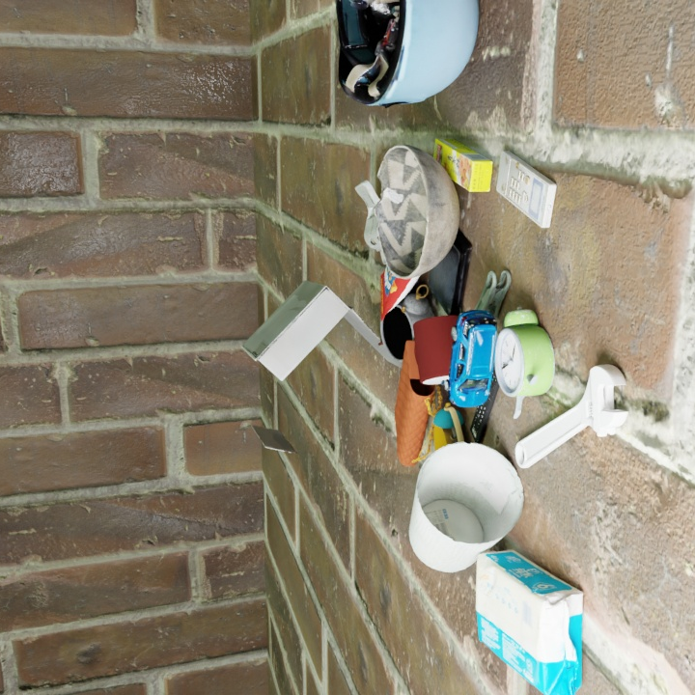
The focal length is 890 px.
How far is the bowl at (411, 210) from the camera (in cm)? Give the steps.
Opposite edges: (413, 147), (413, 277)
Real span across the view ≈ 17.5 cm
Span in the image = 277 − 147 = 130 px
Distance from the camera = focal length × real span ÷ span in the image = 890 × 17.5 ÷ 130 = 119.8 cm
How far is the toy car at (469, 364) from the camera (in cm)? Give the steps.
Opposite edges: (476, 309), (468, 408)
Real span across the view ≈ 11.6 cm
Span in the image = √((476 − 468)² + (408 − 309)²) = 99 px
Distance from the camera = focal length × real span ÷ span in the image = 890 × 11.6 ÷ 99 = 104.3 cm
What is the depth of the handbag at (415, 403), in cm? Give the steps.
Opposite edges: (414, 341), (399, 462)
Real span across the view ≈ 18.6 cm
Span in the image = √((414 − 399)² + (462 − 341)²) = 122 px
Distance from the camera = focal length × real span ÷ span in the image = 890 × 18.6 ÷ 122 = 135.7 cm
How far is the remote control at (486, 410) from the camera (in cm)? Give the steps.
Opposite edges: (493, 379), (474, 442)
Real span across the view ≈ 8.7 cm
Span in the image = √((493 − 474)² + (442 − 379)²) = 66 px
Distance from the camera = focal length × real span ÷ span in the image = 890 × 8.7 ÷ 66 = 117.3 cm
